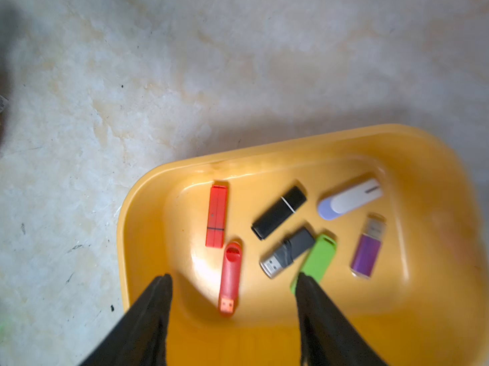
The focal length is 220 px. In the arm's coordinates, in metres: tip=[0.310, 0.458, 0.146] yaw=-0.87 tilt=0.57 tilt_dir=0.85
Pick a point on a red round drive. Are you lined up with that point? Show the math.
Red round drive: pixel (230, 260)
Spot straight below the gripper: (240, 234)
Offset right in the image ≈ -0.008 m
Offset up in the image ≈ -0.022 m
Image right, in the arm's axes = (cos(yaw), sin(yaw)) = (cos(-0.87), sin(-0.87)) = (0.645, -0.764)
Image up, in the arm's axes = (-sin(yaw), cos(yaw)) = (0.764, 0.645)
Move = offset right * image right + offset up * image up = -0.008 * (0.645, -0.764) + (-0.022) * (0.764, 0.645) = (-0.022, -0.008) m
Target = tip + move = (0.310, 0.458) + (-0.022, -0.008) = (0.288, 0.450) m
Distance to move = sqrt((-0.022)^2 + (-0.008)^2) = 0.023 m
Lined up (within 0.02 m)? 0.023 >= 0.02, so no
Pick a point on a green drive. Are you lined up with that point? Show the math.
Green drive: pixel (319, 256)
Spot straight below the gripper: (240, 234)
Offset right in the image ≈ 0.069 m
Offset up in the image ≈ -0.015 m
Image right, in the arm's axes = (cos(yaw), sin(yaw)) = (cos(-0.87), sin(-0.87)) = (0.645, -0.764)
Image up, in the arm's axes = (-sin(yaw), cos(yaw)) = (0.764, 0.645)
Move = offset right * image right + offset up * image up = 0.069 * (0.645, -0.764) + (-0.015) * (0.764, 0.645) = (0.033, -0.062) m
Target = tip + move = (0.310, 0.458) + (0.033, -0.062) = (0.343, 0.396) m
Distance to move = sqrt(0.033^2 + (-0.062)^2) = 0.070 m
Lined up (within 0.02 m)? 0.070 >= 0.02, so no
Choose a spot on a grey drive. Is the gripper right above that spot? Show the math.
Grey drive: pixel (288, 251)
Spot straight below the gripper: (240, 234)
Offset right in the image ≈ 0.044 m
Offset up in the image ≈ -0.012 m
Image right, in the arm's axes = (cos(yaw), sin(yaw)) = (cos(-0.87), sin(-0.87)) = (0.645, -0.764)
Image up, in the arm's axes = (-sin(yaw), cos(yaw)) = (0.764, 0.645)
Move = offset right * image right + offset up * image up = 0.044 * (0.645, -0.764) + (-0.012) * (0.764, 0.645) = (0.019, -0.041) m
Target = tip + move = (0.310, 0.458) + (0.019, -0.041) = (0.329, 0.417) m
Distance to move = sqrt(0.019^2 + (-0.041)^2) = 0.045 m
Lined up (within 0.02 m)? 0.045 >= 0.02, so no
